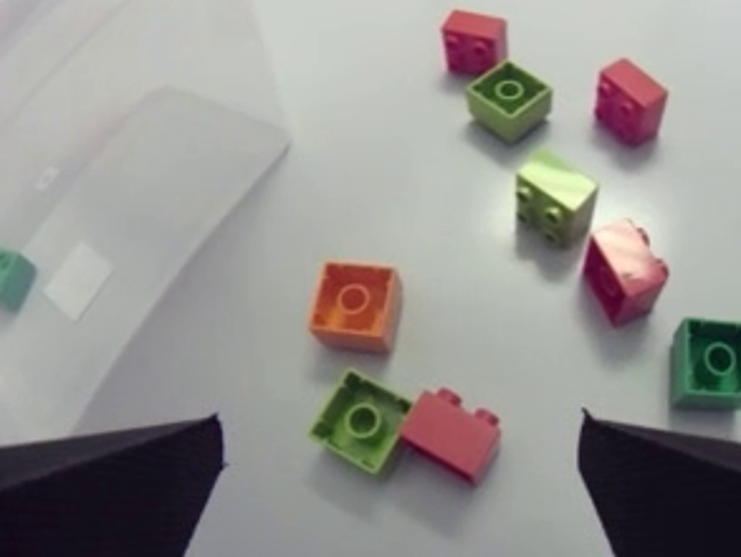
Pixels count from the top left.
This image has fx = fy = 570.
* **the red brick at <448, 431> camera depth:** 19.4 centimetres
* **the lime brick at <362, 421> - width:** 3.2 centimetres
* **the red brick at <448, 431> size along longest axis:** 3.3 centimetres
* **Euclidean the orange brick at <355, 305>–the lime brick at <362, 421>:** 5.0 centimetres
